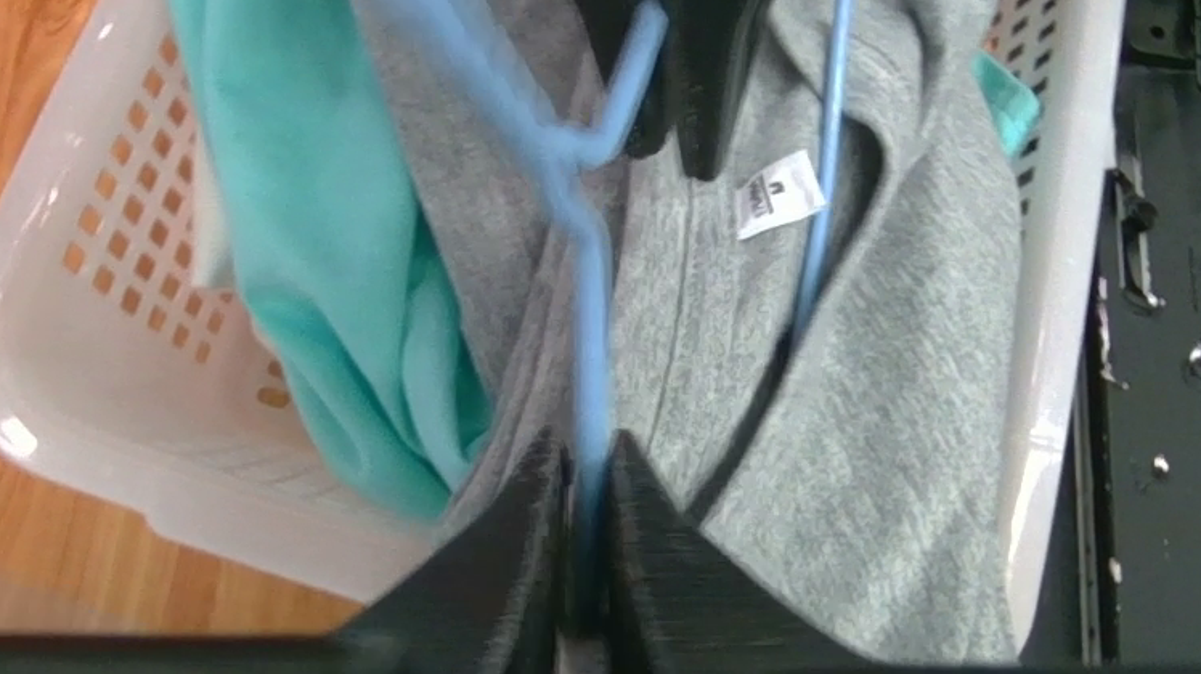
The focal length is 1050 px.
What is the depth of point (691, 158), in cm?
17.2
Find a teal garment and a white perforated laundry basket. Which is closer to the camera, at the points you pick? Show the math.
Teal garment: at (344, 283), depth: about 24.6 cm
White perforated laundry basket: at (108, 363), depth: about 27.2 cm
Depths: 24.6 < 27.2
Closer: teal garment
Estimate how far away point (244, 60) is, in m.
0.26
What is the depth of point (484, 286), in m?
0.24
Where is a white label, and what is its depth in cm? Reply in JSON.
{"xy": [779, 199], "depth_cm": 21.7}
